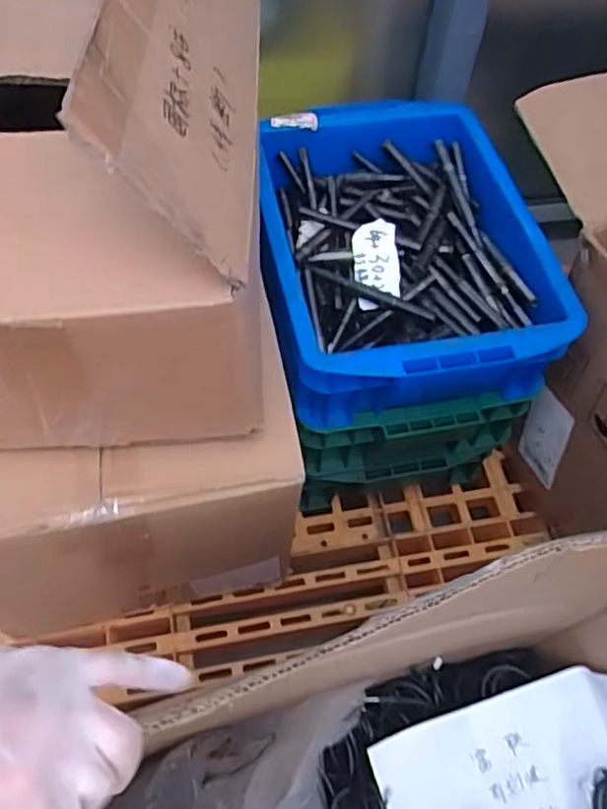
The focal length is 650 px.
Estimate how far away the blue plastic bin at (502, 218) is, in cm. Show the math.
Opposite edges: (264, 288), (574, 290)
True size: about 34.3 cm
Size in the image = sqrt((574 - 264)^2 + (290 - 288)^2) = 310 px
Depth = focal length * true size / size in the image = 650 * 34.3 / 310 = 71.9 cm
